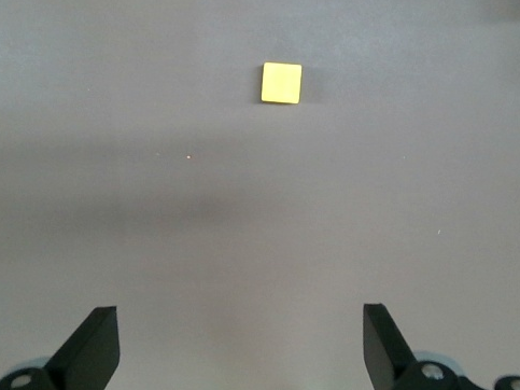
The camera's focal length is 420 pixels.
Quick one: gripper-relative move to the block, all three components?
right 3.2 cm / up 11.5 cm / forward 40.1 cm
